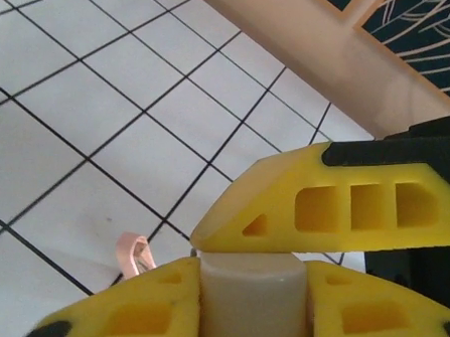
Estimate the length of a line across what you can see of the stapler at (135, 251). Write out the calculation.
True span ≈ 2.6 cm
Endpoints: (117, 258), (149, 247)
Span in pixels = √((149 - 117)² + (258 - 247)²) = 34 px
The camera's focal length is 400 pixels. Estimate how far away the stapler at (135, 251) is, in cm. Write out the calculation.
Distance = focal length · true span / span in pixels = 400 · 2.6 / 34 = 30.6 cm
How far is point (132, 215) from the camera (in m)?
0.39
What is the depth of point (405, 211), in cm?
10.0
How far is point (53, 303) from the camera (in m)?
0.31
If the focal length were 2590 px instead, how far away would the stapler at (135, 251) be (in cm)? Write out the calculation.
Distance = focal length · true span / span in pixels = 2590 · 2.6 / 34 = 198.1 cm
